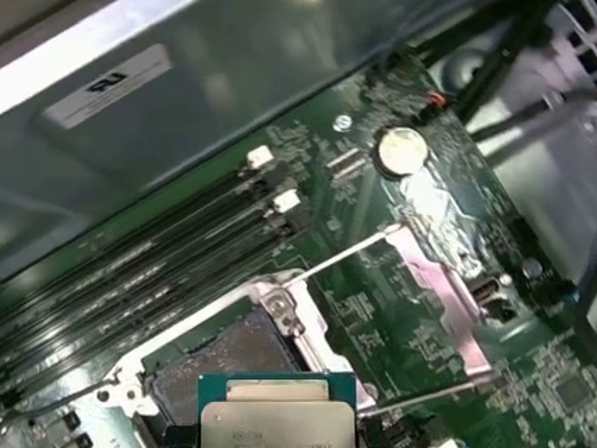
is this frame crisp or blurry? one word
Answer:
Blurry
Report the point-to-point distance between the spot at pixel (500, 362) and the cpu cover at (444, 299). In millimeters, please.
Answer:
about 35mm
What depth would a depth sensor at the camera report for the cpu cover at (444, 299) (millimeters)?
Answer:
about 238mm
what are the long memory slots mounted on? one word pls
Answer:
Motherboard
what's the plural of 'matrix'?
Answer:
Matrices (or matrixes)
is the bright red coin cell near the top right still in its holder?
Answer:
It's silvery, not red
